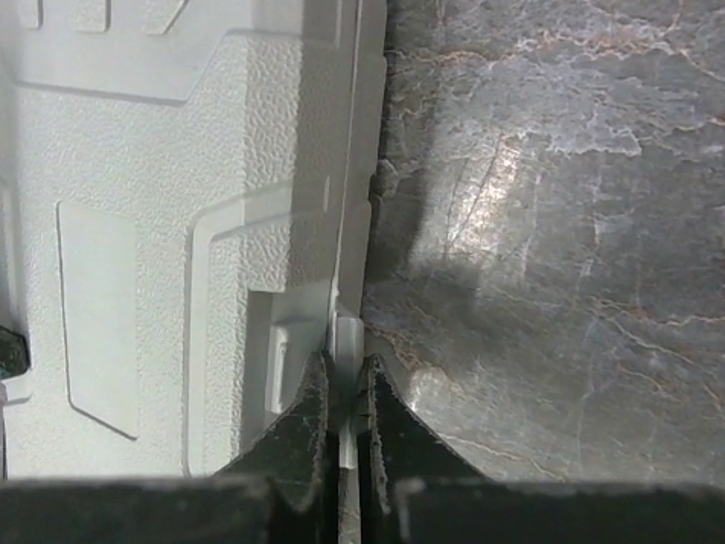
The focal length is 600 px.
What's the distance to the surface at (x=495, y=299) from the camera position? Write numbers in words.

Six inches.

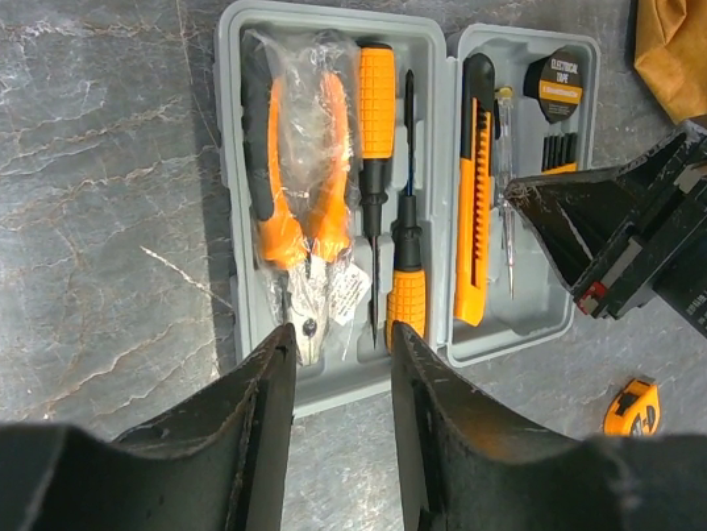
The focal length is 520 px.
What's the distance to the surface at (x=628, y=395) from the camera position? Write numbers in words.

Nineteen inches.

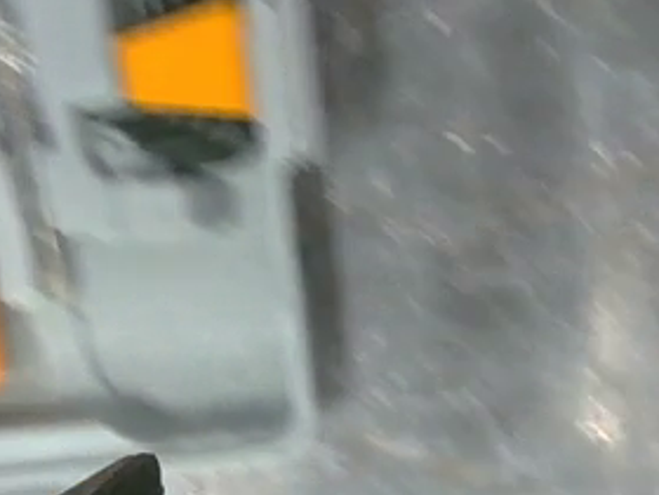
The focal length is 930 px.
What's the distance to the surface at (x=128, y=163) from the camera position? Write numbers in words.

Ten inches.

